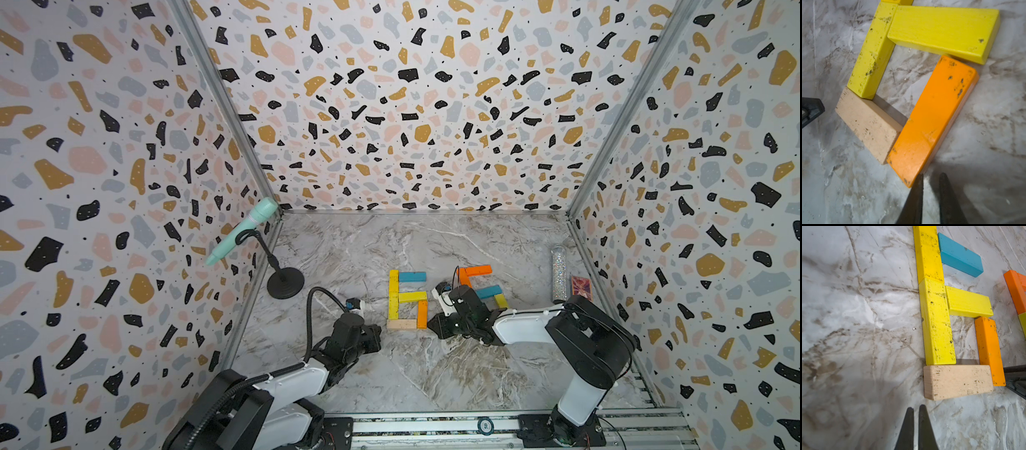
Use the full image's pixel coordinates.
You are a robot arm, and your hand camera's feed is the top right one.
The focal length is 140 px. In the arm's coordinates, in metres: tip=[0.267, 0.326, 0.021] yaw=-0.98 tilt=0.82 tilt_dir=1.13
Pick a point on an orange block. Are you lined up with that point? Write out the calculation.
Orange block: pixel (933, 118)
Going straight down, the gripper lands at: (936, 179)
Error right in the picture ≈ 0.005 m (as if seen from straight overhead; perspective puts the point's pixel left of the landing spot)
Error up in the picture ≈ 0.040 m
Picture right, in the arm's axes = (cos(yaw), sin(yaw)) = (cos(-0.98), sin(-0.98)) = (0.557, -0.830)
Picture up, in the arm's axes = (-sin(yaw), cos(yaw)) = (0.830, 0.557)
Move = error right * picture right + error up * picture up = 0.005 * (0.557, -0.830) + 0.040 * (0.830, 0.557) = (0.036, 0.018) m
New position = tip + move = (0.267, 0.326) + (0.036, 0.018) = (0.303, 0.344) m
Distance to move = sqrt(0.036^2 + 0.018^2) = 0.040 m
Lined up (within 0.02 m)? 0.040 >= 0.02, so no
